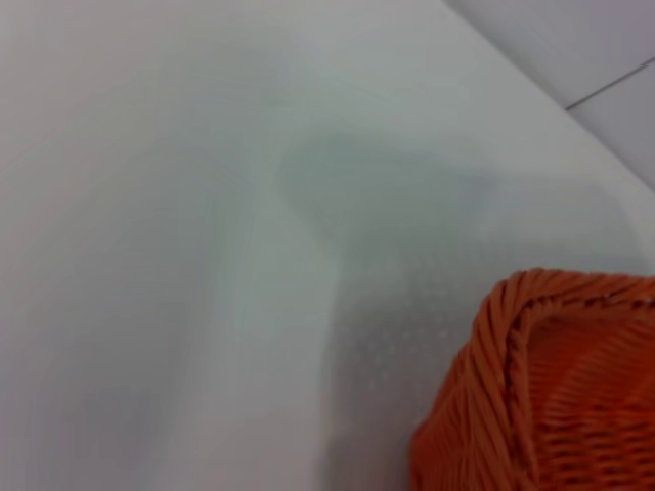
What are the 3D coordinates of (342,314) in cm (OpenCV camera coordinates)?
(0.9, 2.7, 25.3)

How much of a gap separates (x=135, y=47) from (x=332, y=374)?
14.3cm

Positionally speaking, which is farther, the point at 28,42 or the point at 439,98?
the point at 439,98

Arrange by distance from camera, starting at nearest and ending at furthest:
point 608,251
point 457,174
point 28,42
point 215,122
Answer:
point 28,42, point 215,122, point 457,174, point 608,251

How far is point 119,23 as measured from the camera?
231 mm

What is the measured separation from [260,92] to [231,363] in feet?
0.383

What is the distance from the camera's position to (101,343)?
19.0cm

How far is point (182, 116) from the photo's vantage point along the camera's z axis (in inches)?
9.27

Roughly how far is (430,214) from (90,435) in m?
0.189

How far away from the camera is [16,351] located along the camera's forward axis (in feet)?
0.576

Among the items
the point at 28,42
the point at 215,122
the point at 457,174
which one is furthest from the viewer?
the point at 457,174

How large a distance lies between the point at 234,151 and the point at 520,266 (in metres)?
0.177

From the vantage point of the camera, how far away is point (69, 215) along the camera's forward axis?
19.7 centimetres

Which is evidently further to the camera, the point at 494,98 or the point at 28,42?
the point at 494,98

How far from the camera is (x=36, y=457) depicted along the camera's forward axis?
0.170 meters

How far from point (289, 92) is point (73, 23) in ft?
0.300

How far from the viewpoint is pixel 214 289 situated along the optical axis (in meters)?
0.220

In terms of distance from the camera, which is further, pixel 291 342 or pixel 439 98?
pixel 439 98

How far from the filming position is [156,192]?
0.218 m

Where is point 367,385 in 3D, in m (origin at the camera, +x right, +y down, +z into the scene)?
(0.019, 0.055, 0.250)

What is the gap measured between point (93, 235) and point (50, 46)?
68 mm

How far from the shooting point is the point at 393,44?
334mm

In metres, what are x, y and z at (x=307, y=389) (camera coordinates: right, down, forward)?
(-0.005, 0.052, 0.231)
